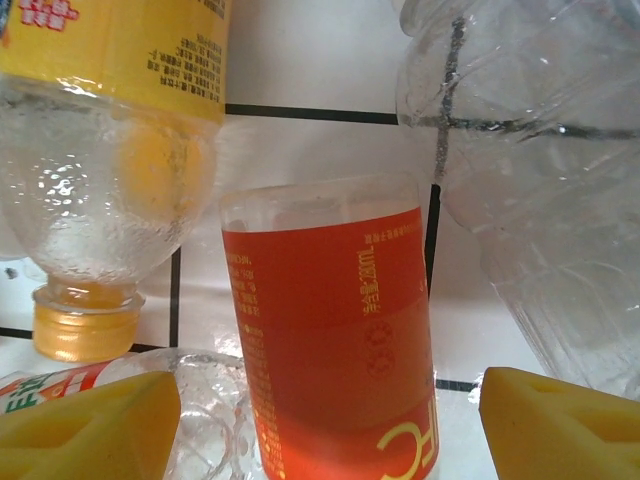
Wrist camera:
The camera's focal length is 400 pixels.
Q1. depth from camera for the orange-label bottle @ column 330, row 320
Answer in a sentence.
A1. That's 93 mm.

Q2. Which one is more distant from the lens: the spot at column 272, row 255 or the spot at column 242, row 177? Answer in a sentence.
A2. The spot at column 242, row 177, it's more distant.

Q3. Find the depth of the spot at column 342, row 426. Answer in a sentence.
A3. It's roughly 98 mm from the lens.

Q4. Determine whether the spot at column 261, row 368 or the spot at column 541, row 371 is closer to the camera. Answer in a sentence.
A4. The spot at column 261, row 368 is nearer the lens.

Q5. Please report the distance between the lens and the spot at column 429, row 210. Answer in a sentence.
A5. I'd estimate 147 mm.

